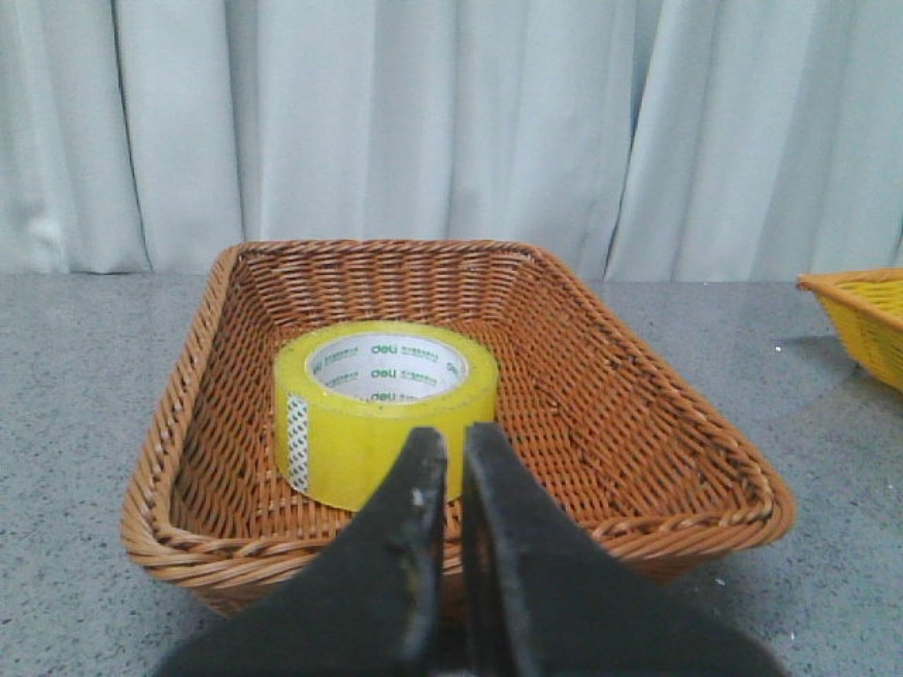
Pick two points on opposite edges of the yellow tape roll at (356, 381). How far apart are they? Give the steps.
True span ≈ 10.0 cm
Opposite edges: (275, 416), (493, 416)
Span in the image = 493 − 275 = 218 px
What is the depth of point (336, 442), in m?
0.30
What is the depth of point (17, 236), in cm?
57.5
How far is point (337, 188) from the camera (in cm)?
60.8
